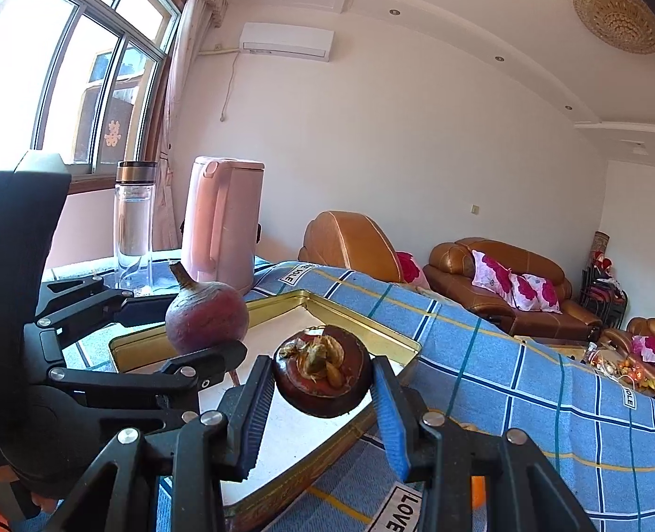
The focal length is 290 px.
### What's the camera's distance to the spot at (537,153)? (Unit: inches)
About 98.9 inches.

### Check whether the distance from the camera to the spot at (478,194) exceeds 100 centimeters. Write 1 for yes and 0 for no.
1

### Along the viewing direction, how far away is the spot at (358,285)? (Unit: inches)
It's about 18.5 inches away.

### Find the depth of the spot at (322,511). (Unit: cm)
Estimated at 14.6 centimeters.

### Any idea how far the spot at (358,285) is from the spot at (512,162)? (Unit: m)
Around 3.078 meters.

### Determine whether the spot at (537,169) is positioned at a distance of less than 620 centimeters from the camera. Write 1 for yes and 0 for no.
1

